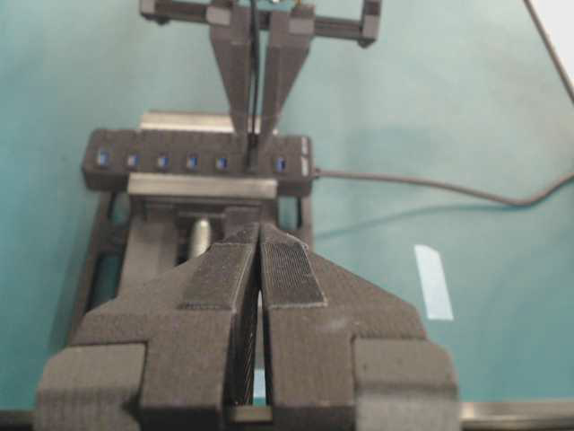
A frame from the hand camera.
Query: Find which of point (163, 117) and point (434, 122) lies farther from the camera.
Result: point (434, 122)
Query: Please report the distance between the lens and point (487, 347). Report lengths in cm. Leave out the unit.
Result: 37.8
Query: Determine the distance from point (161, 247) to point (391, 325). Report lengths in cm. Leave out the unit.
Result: 31.7
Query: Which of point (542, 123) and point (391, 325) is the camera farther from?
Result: point (542, 123)
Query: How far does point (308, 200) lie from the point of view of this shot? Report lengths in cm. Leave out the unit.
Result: 43.8
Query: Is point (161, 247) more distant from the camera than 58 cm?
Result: no
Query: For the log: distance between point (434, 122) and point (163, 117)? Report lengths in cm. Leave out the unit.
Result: 24.2
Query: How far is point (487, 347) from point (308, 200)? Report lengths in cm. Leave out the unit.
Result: 16.4
